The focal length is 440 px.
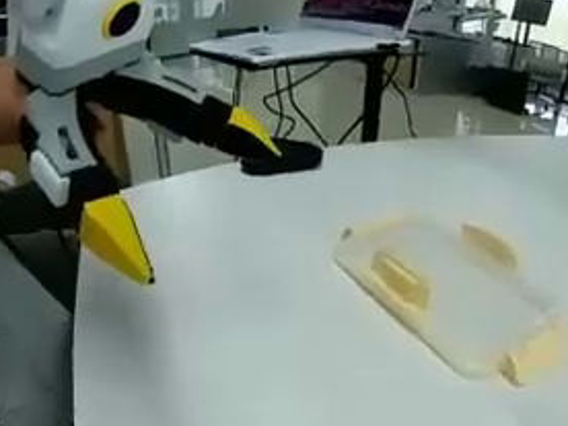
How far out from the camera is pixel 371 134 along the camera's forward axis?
0.89m

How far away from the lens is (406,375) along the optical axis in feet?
0.78

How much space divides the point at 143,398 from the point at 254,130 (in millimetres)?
179

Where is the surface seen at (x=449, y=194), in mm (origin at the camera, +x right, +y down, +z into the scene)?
(185, -25, 467)

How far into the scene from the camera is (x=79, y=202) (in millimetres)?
202

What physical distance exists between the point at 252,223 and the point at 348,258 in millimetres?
113

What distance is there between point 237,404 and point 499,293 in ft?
0.70

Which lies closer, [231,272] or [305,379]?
[305,379]

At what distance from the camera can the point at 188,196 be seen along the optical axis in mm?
489

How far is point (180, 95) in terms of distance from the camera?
0.896ft

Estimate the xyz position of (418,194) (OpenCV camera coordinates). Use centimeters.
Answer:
(14.7, -2.3, 46.4)

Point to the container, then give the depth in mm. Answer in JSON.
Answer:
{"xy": [449, 295], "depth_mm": 302}

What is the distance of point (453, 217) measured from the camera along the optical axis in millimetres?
418

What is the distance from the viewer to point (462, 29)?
4.61 meters

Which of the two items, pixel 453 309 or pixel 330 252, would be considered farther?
pixel 330 252

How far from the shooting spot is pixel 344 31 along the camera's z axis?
715 mm

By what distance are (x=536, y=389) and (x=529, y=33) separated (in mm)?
5454

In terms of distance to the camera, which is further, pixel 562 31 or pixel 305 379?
pixel 562 31
